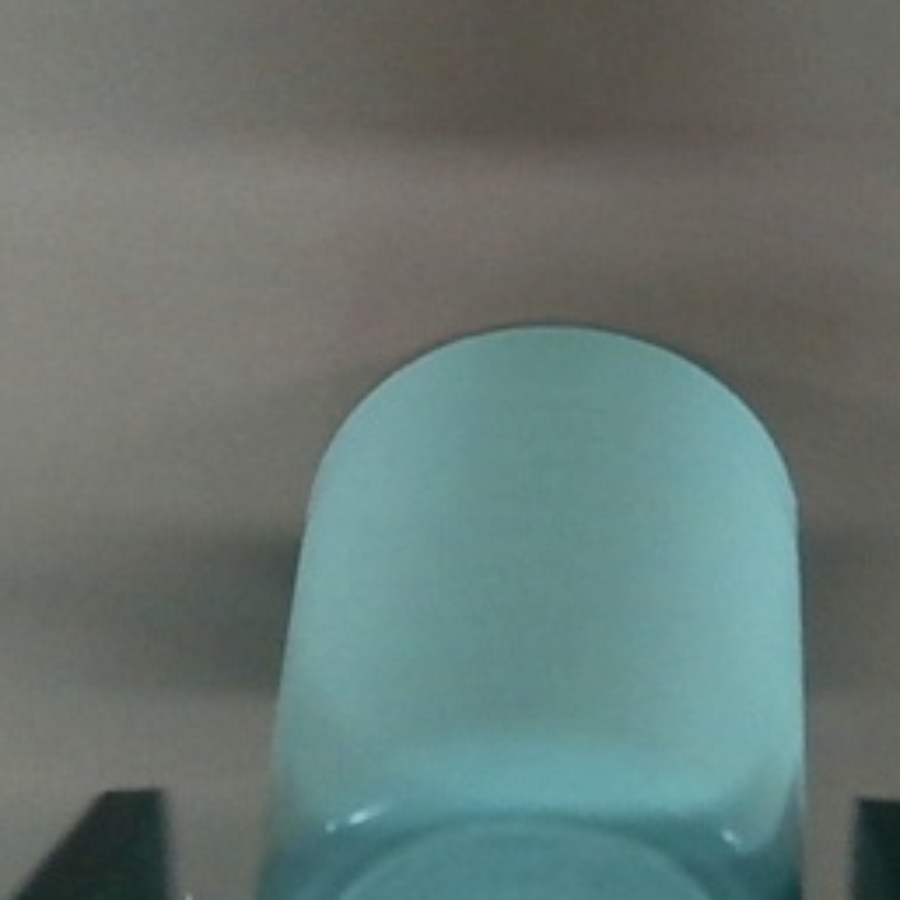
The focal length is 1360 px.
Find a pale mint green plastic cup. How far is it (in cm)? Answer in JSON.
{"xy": [537, 796], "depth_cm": 12.5}
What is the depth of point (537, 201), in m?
0.186
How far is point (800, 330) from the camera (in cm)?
19.4
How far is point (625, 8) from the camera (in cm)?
17.6
